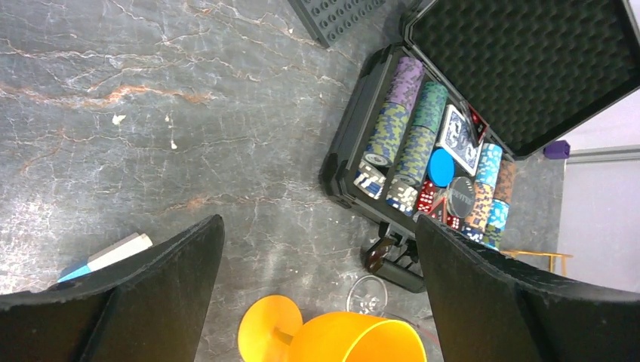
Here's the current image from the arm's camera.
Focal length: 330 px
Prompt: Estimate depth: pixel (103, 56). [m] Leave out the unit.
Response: 0.268

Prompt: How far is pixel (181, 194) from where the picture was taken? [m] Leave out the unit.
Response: 0.300

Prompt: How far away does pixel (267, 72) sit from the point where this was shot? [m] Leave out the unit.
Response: 0.354

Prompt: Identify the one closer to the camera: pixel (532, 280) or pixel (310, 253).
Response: pixel (532, 280)

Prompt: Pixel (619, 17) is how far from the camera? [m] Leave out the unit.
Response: 0.408

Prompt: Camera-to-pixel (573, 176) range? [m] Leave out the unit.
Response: 0.848

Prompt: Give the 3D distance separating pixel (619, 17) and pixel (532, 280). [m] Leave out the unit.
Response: 0.515

